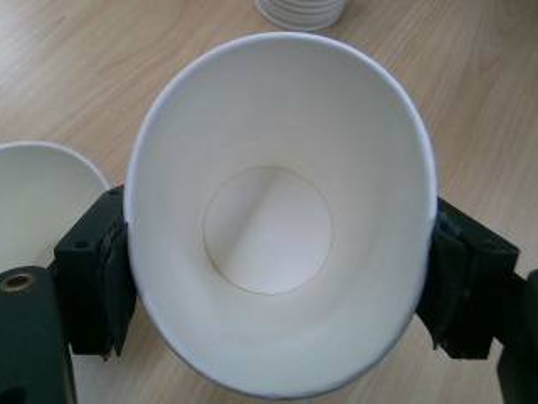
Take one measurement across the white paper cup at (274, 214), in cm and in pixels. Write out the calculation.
Physical size ≈ 7.0 cm
Edges: (126, 214), (434, 214)
Size in the image = 434 − 126 = 308 px
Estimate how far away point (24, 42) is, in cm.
26.0
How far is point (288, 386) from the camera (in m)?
0.077
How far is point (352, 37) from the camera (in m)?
0.278
